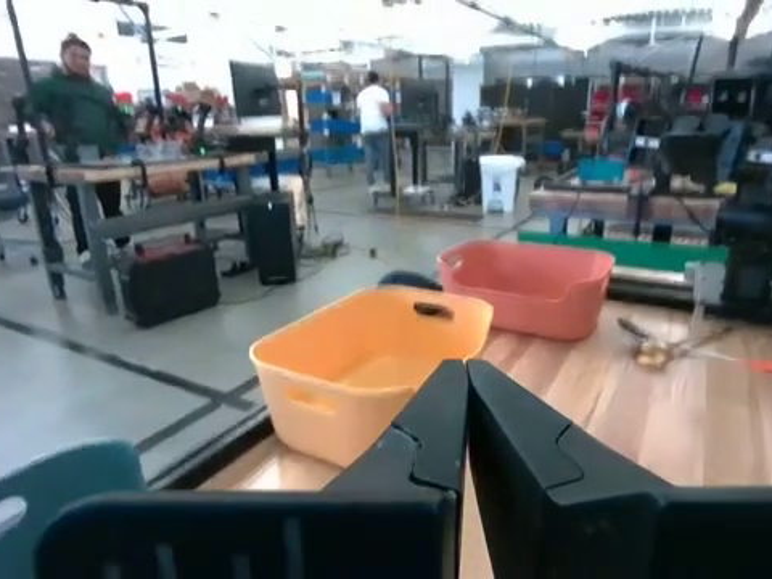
How far is the fingertip position from the orange bin located at x=346, y=362?
(a) 0.290 m
(b) 0.423 m
(b) 0.423 m
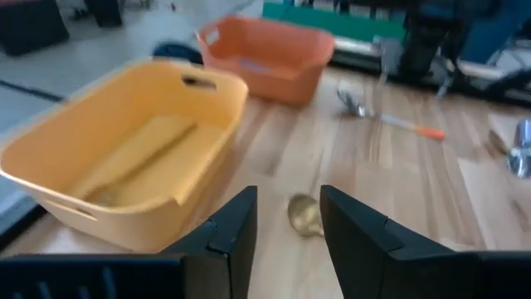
How far is the fingertip position from the gold spoon located at x=303, y=207?
(a) 0.235 m
(b) 0.158 m
(b) 0.158 m
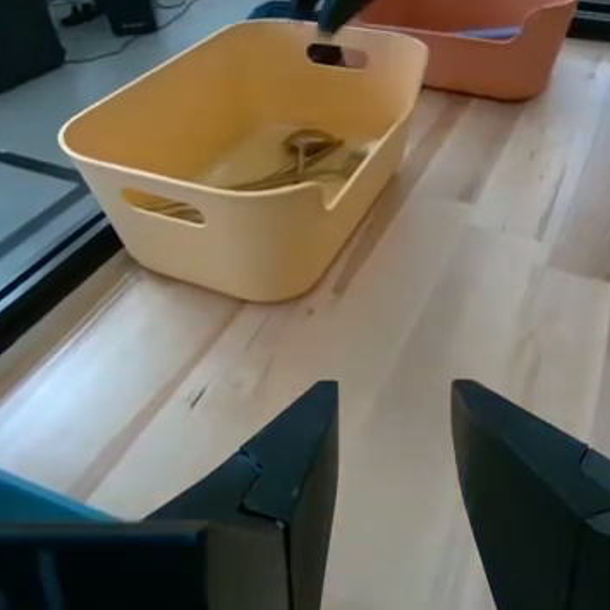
How far is the fingertip position from the orange bin located at x=492, y=67?
(a) 0.746 m
(b) 0.409 m
(b) 0.409 m
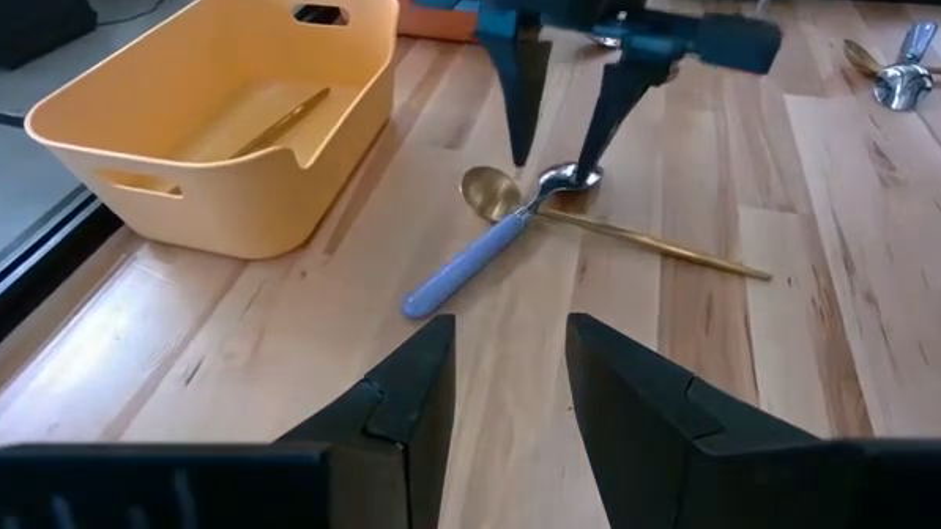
How far is the fingertip position from the orange bin located at x=152, y=126?
(a) 0.696 m
(b) 1.522 m
(c) 0.318 m
(d) 0.145 m
(c) 0.318 m
